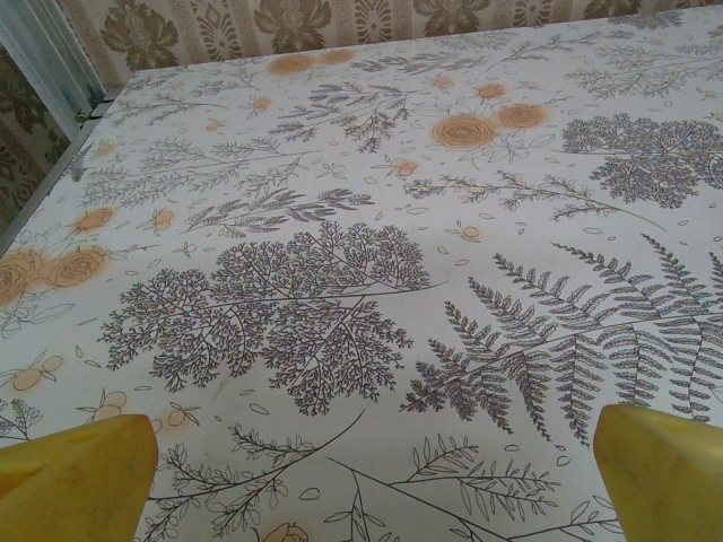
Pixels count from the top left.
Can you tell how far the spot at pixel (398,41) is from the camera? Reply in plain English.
The camera is separated from the spot at pixel (398,41) by 15.9 inches.
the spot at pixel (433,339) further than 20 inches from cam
No
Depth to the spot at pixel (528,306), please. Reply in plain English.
The camera is separated from the spot at pixel (528,306) by 7.6 inches.
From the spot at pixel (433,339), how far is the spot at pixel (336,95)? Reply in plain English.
The 3D distance between the spot at pixel (433,339) and the spot at pixel (336,95) comes to 8.9 inches.
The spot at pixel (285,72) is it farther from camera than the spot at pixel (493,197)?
Yes
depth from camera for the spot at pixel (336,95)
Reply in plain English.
Measured from the camera, the spot at pixel (336,95) is 13.2 inches away.
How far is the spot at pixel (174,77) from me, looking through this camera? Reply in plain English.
The estimated depth of the spot at pixel (174,77) from the camera is 15.3 inches.
